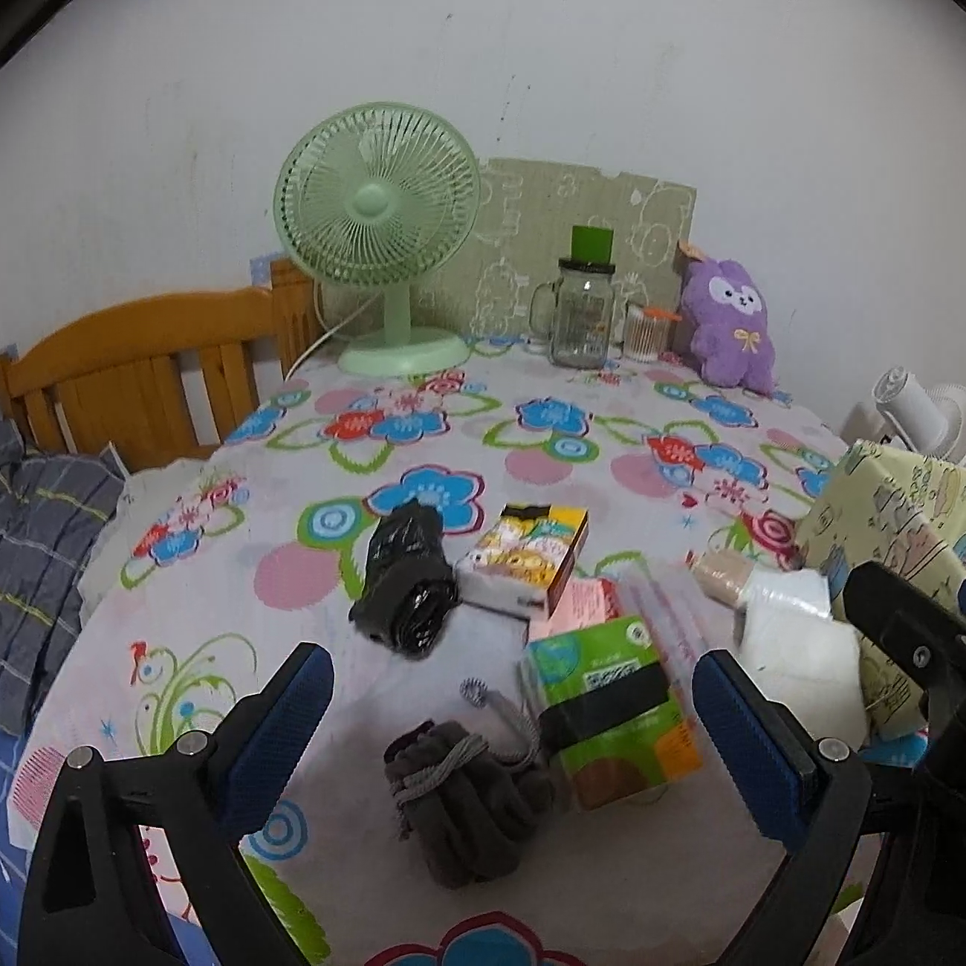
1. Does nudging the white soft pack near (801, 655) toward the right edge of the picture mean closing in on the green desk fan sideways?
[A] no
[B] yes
[A] no
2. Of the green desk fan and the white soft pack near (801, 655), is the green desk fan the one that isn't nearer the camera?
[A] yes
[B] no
[A] yes
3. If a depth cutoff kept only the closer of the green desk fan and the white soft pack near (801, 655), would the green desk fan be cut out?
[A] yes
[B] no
[A] yes
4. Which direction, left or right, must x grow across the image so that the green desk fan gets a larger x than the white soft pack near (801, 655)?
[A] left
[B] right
[A] left
